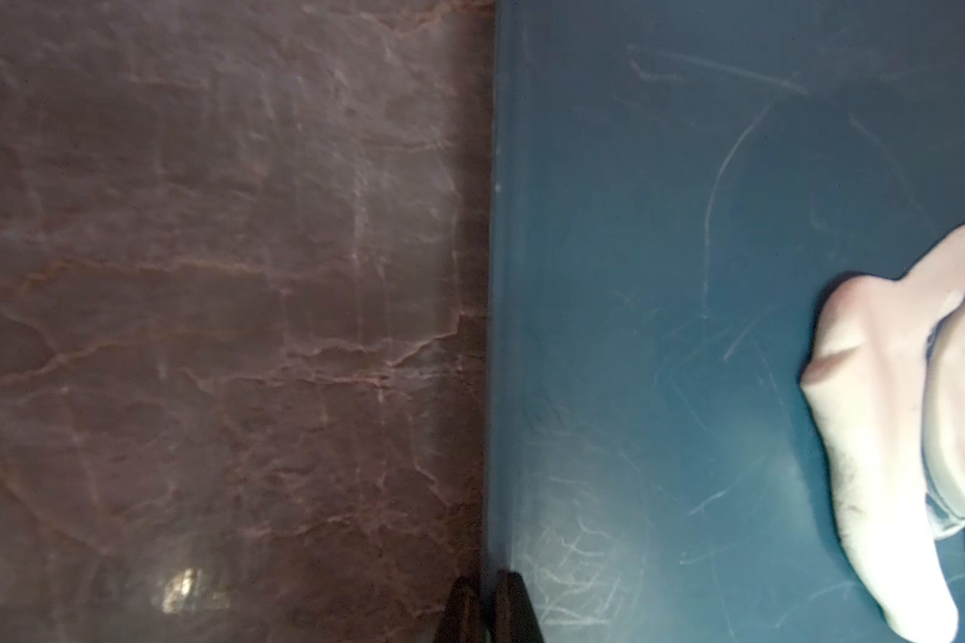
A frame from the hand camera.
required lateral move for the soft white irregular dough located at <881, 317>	right
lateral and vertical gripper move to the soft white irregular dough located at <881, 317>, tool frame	right by 4.1 inches; up by 1.9 inches
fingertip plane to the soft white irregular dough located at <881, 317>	1.6 inches
